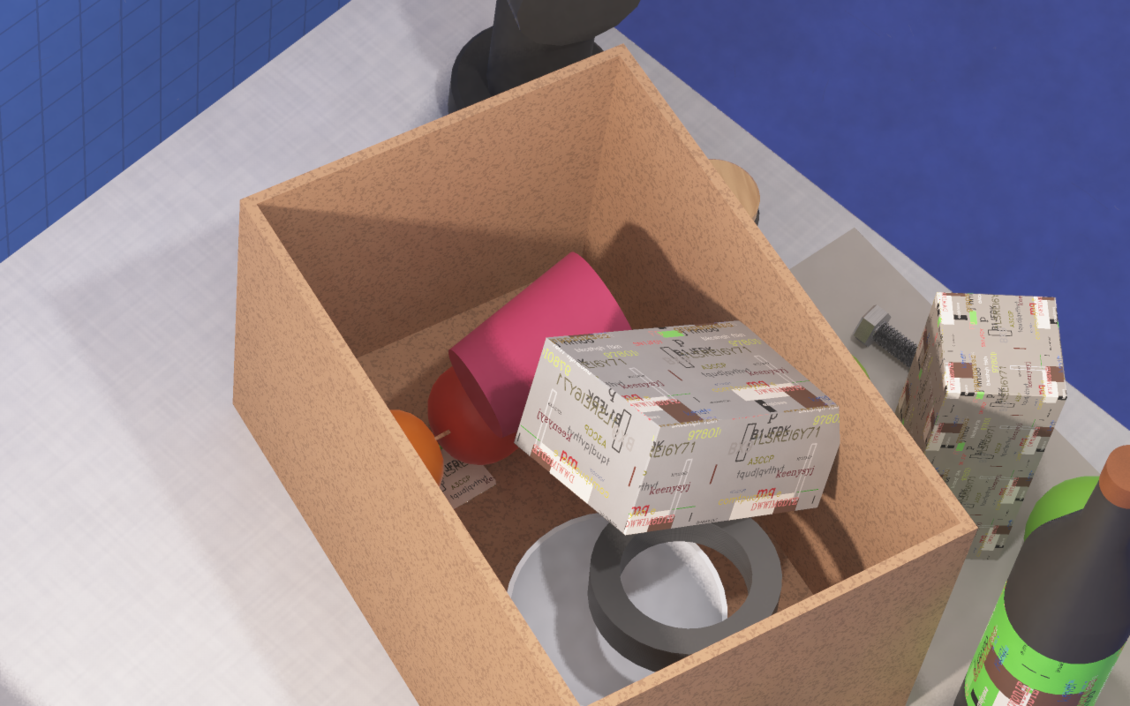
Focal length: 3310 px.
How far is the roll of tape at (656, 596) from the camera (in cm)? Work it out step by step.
Actual size ≈ 11.0 cm
Opposite edges: (588, 599), (780, 591)
Size in the image = √((780 - 588)² + (599 - 591)²) = 192 px
Distance from the camera = focal length · actual size / size in the image = 3310 · 11.0 / 192 = 189.6 cm
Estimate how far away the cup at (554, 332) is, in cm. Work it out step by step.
Actual size ≈ 10.9 cm
Opposite edges: (470, 400), (607, 290)
Size in the image = √((607 - 470)² + (400 - 290)²) = 176 px
Distance from the camera = focal length · actual size / size in the image = 3310 · 10.9 / 176 = 205.0 cm
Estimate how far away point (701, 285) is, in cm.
201.8
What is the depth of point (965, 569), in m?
2.076
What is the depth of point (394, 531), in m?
1.893
